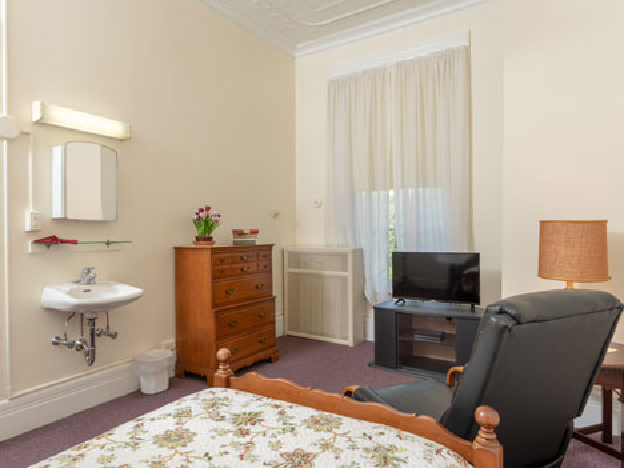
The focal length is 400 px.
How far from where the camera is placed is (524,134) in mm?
2952

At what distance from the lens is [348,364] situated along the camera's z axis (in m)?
3.86

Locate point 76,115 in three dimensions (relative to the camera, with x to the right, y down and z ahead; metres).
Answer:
(-1.64, -0.82, 2.70)

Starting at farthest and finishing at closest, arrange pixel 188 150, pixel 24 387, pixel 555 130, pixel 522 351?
pixel 188 150 > pixel 555 130 > pixel 24 387 > pixel 522 351

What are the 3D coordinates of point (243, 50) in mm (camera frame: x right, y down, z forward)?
(-749, -1980, 4338)

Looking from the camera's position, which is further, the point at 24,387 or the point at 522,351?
the point at 24,387

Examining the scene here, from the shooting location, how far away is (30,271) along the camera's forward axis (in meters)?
2.46

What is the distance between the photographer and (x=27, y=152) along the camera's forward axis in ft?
8.10

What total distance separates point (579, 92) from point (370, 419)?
2559mm

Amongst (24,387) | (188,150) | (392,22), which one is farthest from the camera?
(392,22)

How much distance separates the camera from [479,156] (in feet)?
13.5

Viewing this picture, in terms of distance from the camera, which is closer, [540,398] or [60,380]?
[540,398]

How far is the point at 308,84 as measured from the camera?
5.10m

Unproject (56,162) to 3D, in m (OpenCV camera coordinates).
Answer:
(-1.72, -0.48, 2.60)

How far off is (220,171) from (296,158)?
1.42 meters

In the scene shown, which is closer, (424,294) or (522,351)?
(522,351)

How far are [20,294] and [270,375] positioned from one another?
2.04 meters

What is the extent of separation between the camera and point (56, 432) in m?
2.42

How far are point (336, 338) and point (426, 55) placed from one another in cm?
316

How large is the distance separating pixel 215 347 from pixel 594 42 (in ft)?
11.2

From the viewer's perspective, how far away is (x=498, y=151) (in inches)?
158

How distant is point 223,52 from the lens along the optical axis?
405 cm

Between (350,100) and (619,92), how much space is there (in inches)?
103
